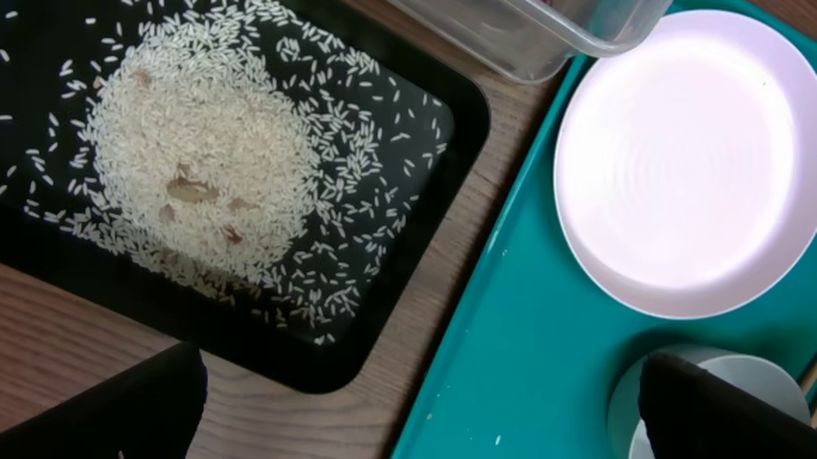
**Question:** How far forward is the black tray at (441,105), measured from the fingertips along where the gripper points?
A) 20 cm
B) 58 cm
C) 34 cm
D) 100 cm
**Answer:** A

**Question:** Vertical misalignment, gripper frame, to the bowl at (761,372): how much and which way?
A) down 14 cm
B) up 14 cm
**Answer:** A

**Question:** Move the jaws to point at the black tray at (441,105): how far each way (cm)? No need to be exact.
**Answer:** right 1 cm and up 1 cm

